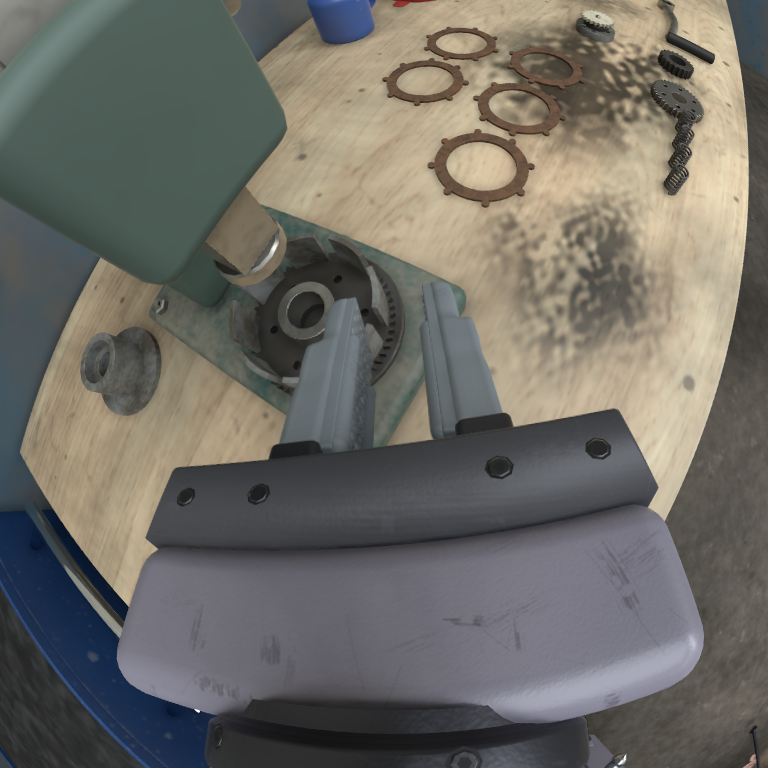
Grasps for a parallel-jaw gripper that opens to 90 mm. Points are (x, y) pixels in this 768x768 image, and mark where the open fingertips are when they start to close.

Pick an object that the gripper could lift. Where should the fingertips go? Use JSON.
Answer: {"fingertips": [[97, 403], [126, 323]]}

